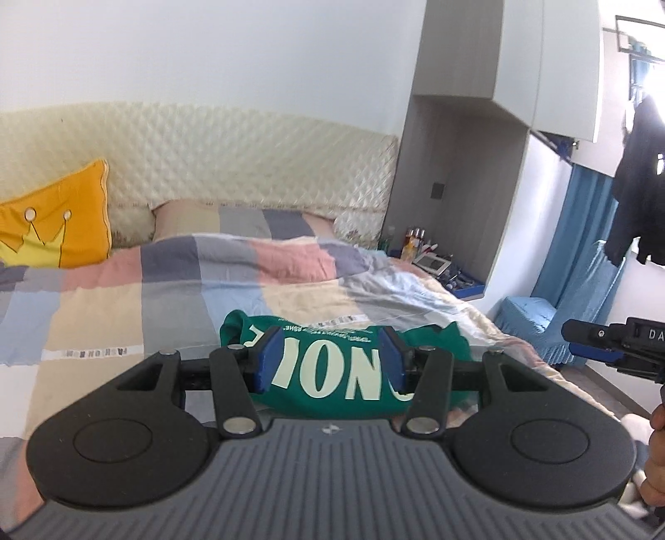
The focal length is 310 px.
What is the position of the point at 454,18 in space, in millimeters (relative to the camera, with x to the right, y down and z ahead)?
(547, -1094, 1011)

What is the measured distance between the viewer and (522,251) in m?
1.511

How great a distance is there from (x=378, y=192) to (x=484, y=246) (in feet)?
1.966

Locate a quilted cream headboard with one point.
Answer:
(249, 166)

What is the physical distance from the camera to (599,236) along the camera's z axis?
1.472 meters

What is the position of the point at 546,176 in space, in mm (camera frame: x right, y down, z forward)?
(1162, -465, 1373)

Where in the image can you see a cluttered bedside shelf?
(441, 266)

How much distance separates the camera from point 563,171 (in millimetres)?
1475

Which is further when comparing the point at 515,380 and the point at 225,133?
the point at 225,133

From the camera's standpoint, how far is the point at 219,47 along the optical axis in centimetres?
93.4

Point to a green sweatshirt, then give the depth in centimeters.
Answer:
(333,374), 49.4 centimeters

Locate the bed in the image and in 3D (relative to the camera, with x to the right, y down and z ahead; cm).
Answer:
[125,316], at (-48.3, 12.7, 60.1)

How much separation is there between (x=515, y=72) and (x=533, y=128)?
0.991ft

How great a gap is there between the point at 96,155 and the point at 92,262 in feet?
1.287

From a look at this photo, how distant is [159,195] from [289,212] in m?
0.503

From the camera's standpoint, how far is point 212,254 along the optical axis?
0.833 m

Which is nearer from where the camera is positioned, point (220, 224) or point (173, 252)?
point (173, 252)

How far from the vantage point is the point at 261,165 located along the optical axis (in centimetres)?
112.8

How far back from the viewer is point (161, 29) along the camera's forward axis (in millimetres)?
793

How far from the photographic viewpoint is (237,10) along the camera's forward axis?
0.892m

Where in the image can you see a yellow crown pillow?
(54, 224)
